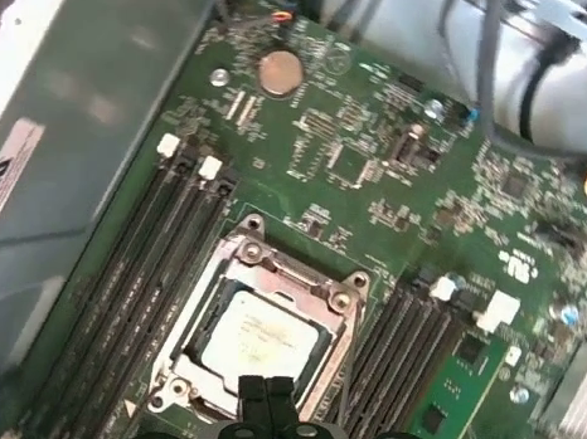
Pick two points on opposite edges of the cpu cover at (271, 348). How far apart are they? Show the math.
Actual span ≈ 7.7 cm
Endpoints: (186, 303), (333, 382)
Span in the image = √((333 - 186)² + (382 - 303)²) = 167 px
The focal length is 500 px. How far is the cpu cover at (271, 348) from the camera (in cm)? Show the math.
Distance from the camera = focal length · actual span / span in the image = 500 · 7.7 / 167 = 23.1 cm
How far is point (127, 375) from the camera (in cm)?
22.6
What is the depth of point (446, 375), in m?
0.220
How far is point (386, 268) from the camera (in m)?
0.233
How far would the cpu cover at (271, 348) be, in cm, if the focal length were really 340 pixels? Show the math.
Distance from the camera = focal length · actual span / span in the image = 340 · 7.7 / 167 = 15.7 cm
